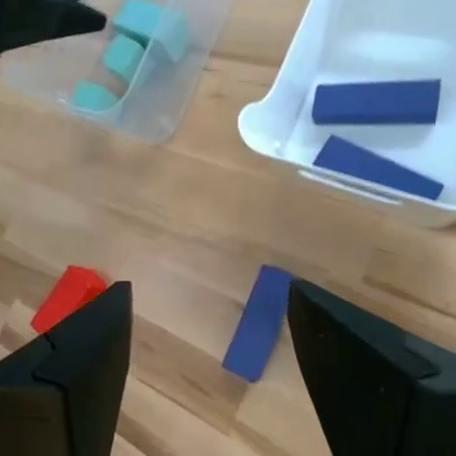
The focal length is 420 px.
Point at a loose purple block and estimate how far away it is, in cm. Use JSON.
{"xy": [256, 320], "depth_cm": 27.7}
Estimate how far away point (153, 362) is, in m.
0.317
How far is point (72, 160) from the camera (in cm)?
39.8
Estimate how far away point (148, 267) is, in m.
0.337
